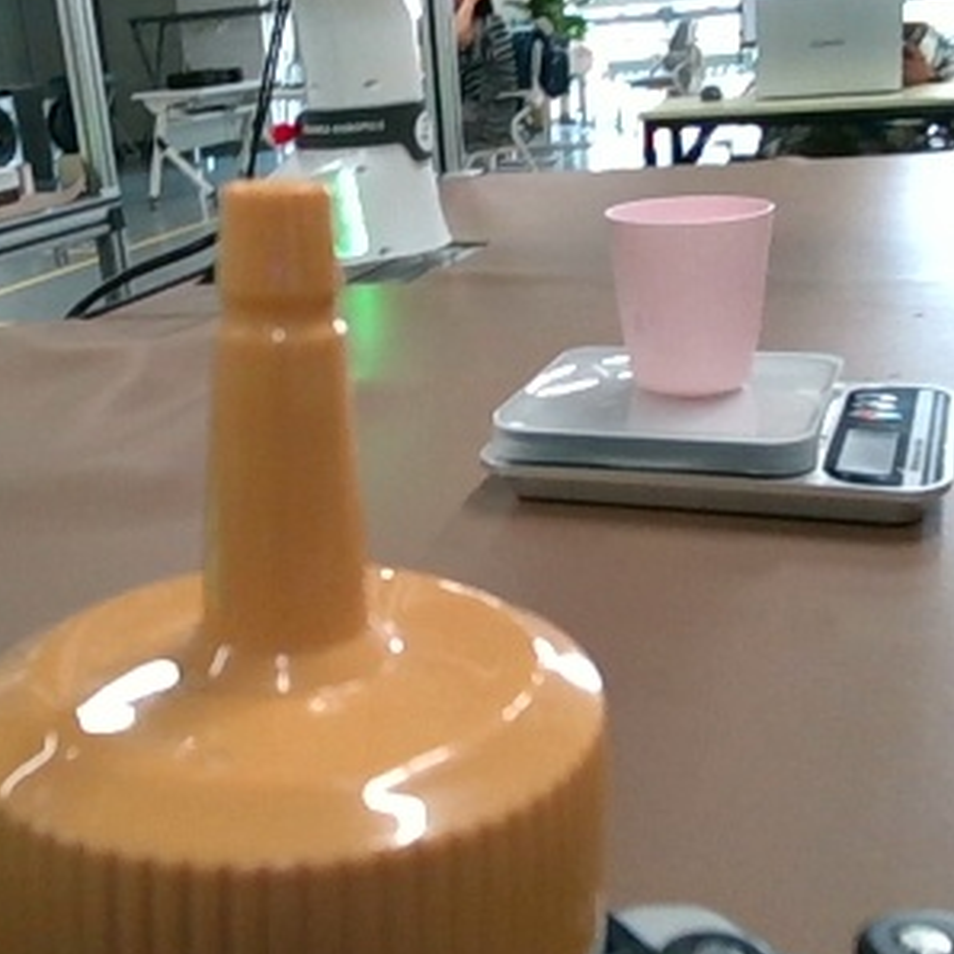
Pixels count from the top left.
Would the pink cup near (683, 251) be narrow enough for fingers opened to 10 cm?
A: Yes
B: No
A
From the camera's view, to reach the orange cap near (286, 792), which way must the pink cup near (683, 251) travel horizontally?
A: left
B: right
A
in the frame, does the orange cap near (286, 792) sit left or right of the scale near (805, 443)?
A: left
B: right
A
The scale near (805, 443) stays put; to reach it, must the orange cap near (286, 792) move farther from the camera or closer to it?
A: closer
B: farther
B
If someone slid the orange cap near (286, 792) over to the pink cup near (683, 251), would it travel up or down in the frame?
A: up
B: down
A
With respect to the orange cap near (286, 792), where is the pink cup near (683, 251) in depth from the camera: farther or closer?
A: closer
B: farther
B
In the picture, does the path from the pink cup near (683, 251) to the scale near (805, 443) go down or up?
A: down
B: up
A
